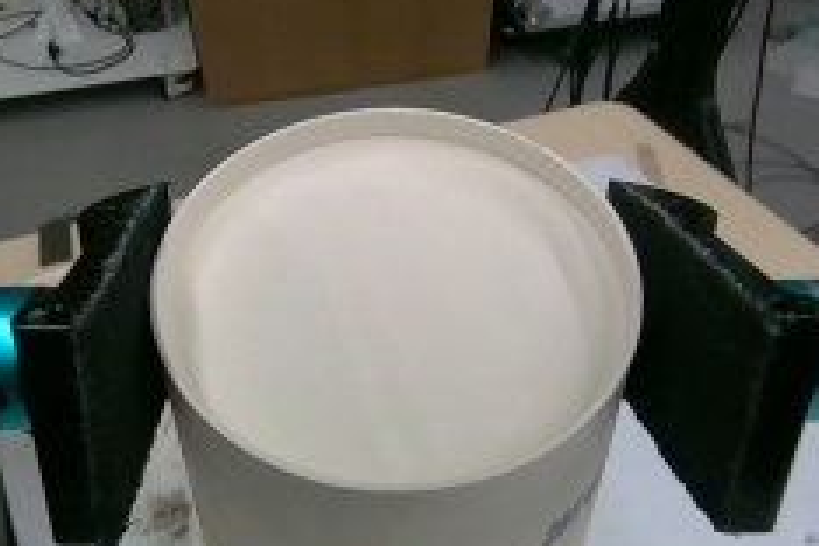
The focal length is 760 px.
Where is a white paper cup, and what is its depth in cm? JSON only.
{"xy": [397, 292], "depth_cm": 9.2}
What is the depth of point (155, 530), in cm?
32.2
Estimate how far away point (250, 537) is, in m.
0.090
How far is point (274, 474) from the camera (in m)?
0.078
